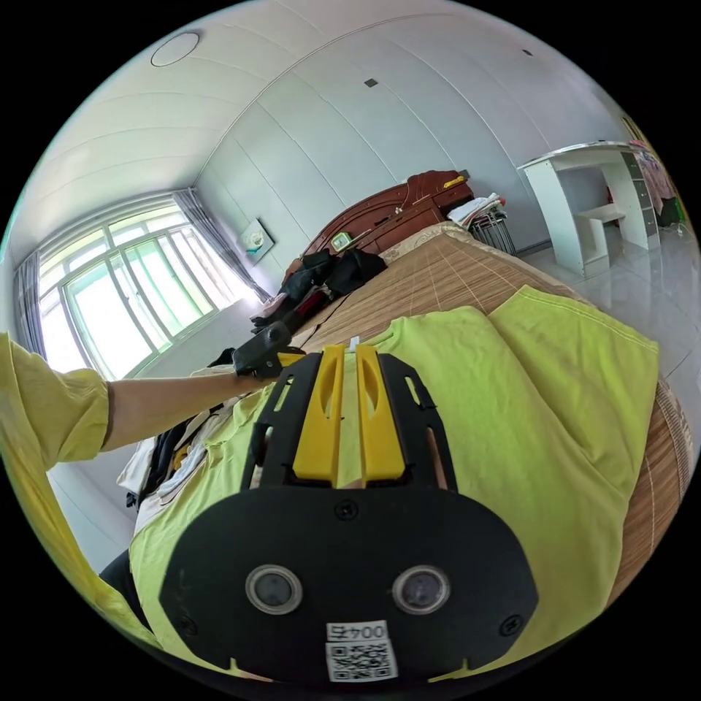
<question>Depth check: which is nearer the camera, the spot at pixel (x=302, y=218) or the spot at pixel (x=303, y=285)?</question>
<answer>the spot at pixel (x=303, y=285)</answer>
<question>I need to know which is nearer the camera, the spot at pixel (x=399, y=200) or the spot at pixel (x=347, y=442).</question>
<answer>the spot at pixel (x=347, y=442)</answer>
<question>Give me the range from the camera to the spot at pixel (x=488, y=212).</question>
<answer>roughly 3.4 feet</answer>
